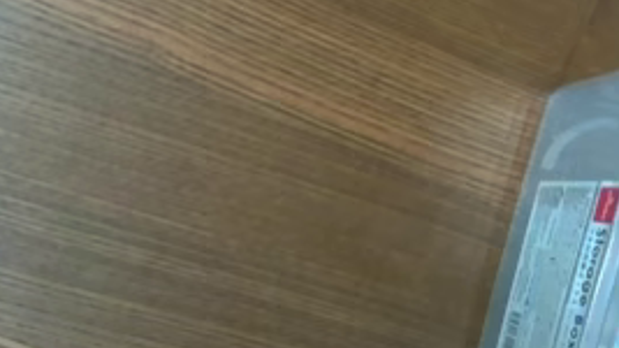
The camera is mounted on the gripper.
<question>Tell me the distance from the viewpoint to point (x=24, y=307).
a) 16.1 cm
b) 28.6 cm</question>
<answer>b)</answer>
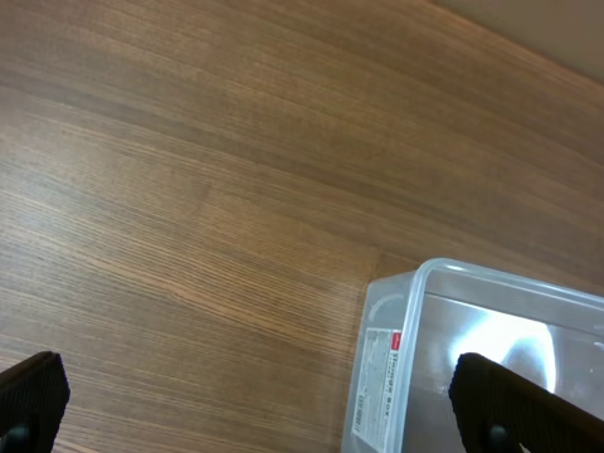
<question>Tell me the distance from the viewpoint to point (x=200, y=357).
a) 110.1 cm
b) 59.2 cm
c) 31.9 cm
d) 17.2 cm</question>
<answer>c)</answer>
